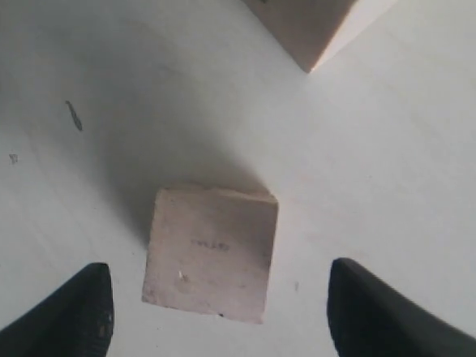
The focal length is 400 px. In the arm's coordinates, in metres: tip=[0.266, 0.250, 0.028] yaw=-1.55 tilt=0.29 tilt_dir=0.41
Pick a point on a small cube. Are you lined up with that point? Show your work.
Small cube: pixel (208, 264)
Going straight down, the gripper lands at: (221, 284)
Error right in the picture ≈ -0.005 m
Error up in the picture ≈ 0.007 m
Picture right, in the arm's axes = (cos(yaw), sin(yaw)) = (cos(-1.55), sin(-1.55)) = (0.021, -1.000)
Picture up, in the arm's axes = (-sin(yaw), cos(yaw)) = (1.000, 0.021)
Move = error right · picture right + error up · picture up = -0.005 · (0.021, -1.000) + 0.007 · (1.000, 0.021) = (0.007, 0.005) m
Goal = tip + move = (0.266, 0.250) + (0.007, 0.005) = (0.273, 0.255) m
Distance to move = √(0.007² + 0.005²) = 0.009 m
Lined up (within 0.02 m)? 0.009 < 0.02, so yes
